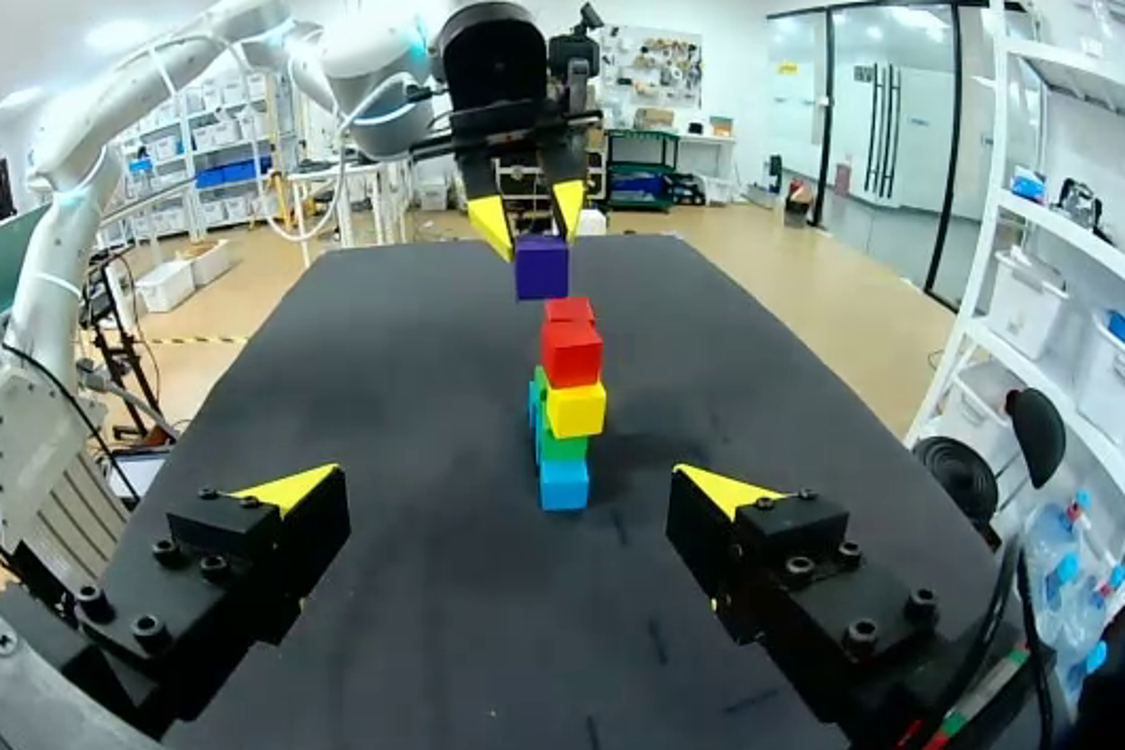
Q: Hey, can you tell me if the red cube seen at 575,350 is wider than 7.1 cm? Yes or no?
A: No
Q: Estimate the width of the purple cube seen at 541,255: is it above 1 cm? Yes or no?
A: Yes
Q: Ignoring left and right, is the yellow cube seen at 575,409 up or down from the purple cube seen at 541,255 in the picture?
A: Down
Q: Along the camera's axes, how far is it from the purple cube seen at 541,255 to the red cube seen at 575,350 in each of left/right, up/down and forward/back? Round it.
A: 2 cm right, 5 cm down, 1 cm forward
